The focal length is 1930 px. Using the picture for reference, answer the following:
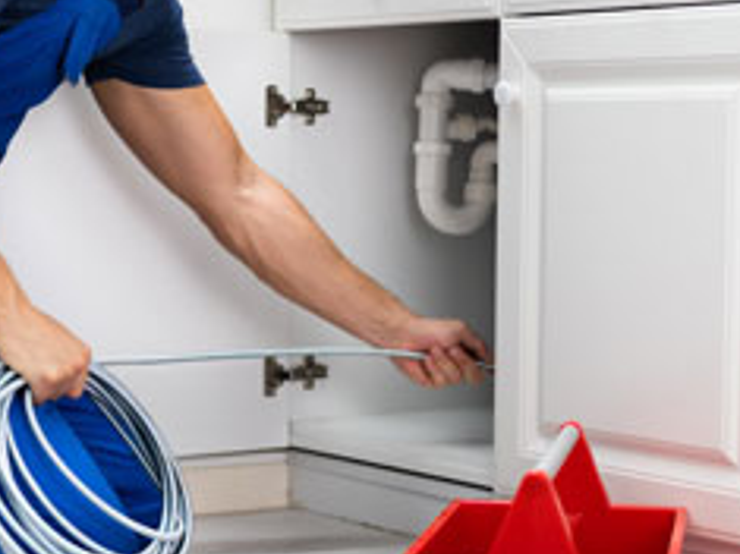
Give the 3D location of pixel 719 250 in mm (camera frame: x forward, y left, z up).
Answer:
(2309, -418, 32)

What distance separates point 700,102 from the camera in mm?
2321

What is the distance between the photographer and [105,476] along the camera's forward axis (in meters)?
2.53

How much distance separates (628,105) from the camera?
7.94 feet

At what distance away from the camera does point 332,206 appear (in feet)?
10.1

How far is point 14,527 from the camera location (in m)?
2.17

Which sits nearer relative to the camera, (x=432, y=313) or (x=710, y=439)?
(x=710, y=439)

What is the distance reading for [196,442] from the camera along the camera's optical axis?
119 inches

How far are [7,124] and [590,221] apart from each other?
30.5 inches

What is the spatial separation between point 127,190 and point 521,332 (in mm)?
684

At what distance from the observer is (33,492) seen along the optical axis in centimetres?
229

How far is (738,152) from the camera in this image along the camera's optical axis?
228 centimetres

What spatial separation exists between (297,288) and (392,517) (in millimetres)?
408

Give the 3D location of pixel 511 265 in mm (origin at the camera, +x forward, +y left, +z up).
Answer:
(2605, -191, 15)

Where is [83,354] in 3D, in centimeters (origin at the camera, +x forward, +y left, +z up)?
(228, 34, -9)

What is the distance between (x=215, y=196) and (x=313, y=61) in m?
0.41

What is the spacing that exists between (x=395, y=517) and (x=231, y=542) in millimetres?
263

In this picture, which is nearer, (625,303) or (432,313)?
(625,303)

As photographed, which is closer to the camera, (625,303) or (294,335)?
(625,303)

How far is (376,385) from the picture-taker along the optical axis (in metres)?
3.18

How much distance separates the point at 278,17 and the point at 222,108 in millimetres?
210
